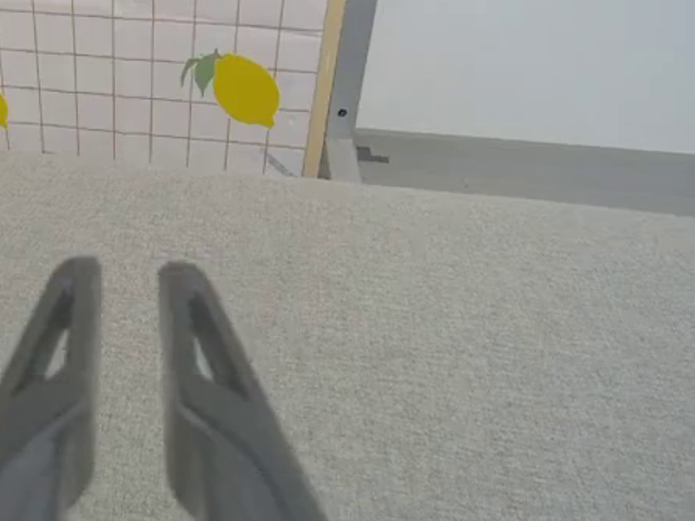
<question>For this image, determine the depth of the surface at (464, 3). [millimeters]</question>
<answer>1093 millimeters</answer>
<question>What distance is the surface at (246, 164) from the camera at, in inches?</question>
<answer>38.6 inches</answer>
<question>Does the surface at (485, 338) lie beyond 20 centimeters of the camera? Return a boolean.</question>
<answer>true</answer>
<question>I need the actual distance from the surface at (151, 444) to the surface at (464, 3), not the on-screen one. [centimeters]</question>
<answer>94.6 centimeters</answer>
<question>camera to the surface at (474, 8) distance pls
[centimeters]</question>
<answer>109.8 centimeters</answer>
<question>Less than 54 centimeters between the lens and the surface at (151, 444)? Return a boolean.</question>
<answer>true</answer>
